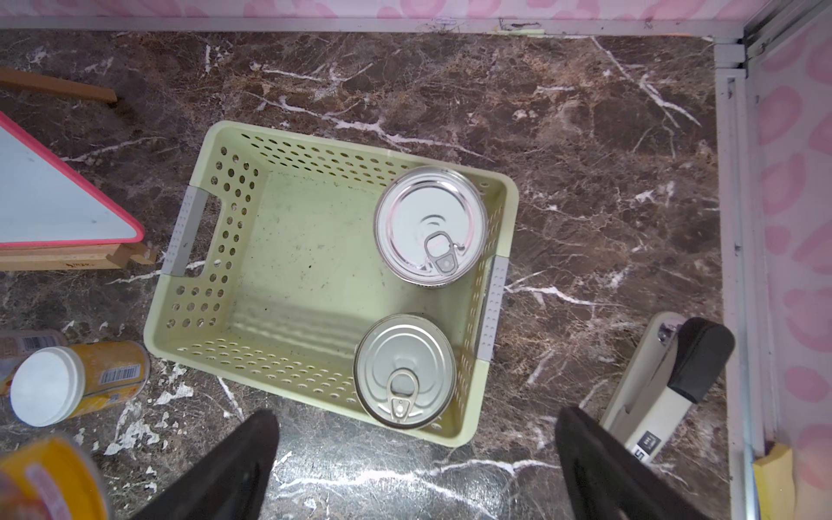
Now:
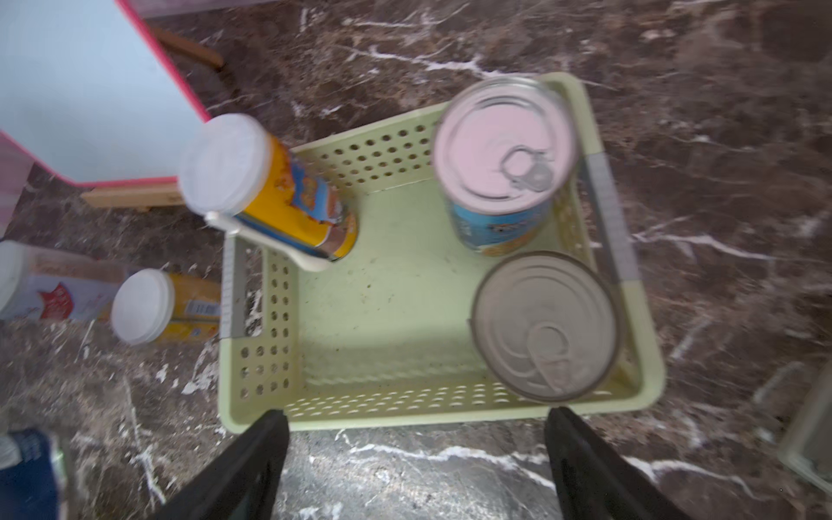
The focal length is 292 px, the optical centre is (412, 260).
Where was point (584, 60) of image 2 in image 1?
[469, 131]
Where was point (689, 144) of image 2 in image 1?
[544, 212]
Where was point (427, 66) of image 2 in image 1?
[336, 124]
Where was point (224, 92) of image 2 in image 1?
[122, 131]
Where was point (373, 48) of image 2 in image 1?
[283, 99]
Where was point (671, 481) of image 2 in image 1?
[525, 475]
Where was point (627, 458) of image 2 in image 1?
[496, 462]
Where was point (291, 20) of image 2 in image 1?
[193, 57]
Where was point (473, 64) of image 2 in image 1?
[378, 126]
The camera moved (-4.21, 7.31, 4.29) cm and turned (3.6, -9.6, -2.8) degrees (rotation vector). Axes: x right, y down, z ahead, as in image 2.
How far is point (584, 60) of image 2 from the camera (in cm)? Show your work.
Match in image 1: (469, 131)
Lens distortion: small, but non-square pixels can throw off triangulation
Estimated depth: about 29.4 cm
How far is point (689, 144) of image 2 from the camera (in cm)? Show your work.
Match in image 1: (544, 212)
Lens distortion: small
Corrected for the turn = (544, 212) rotated by (-3.6, 9.6, 2.8) degrees = (609, 235)
Disparity in y = 235 - 144 = 91 px
Pixels from centre = 235 - 260 = -25 px
Depth = (focal length * move down - pixels from centre * move ahead) / disparity = (292 * 7.31 - (-25) * 4.29) / 91 = (2134.52 - (-107.25)) / 91 = 2241.77 / 91 = 24.6 cm
